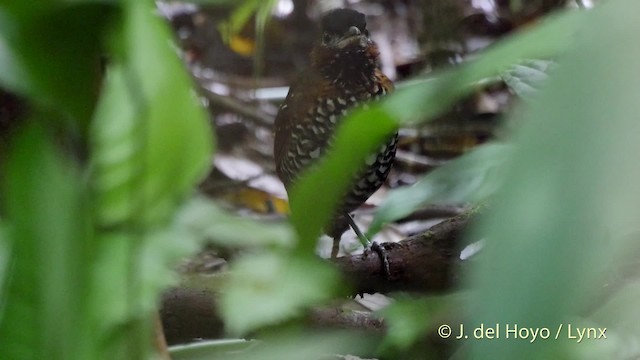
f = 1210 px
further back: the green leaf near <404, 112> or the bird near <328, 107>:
bird
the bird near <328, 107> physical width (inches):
3
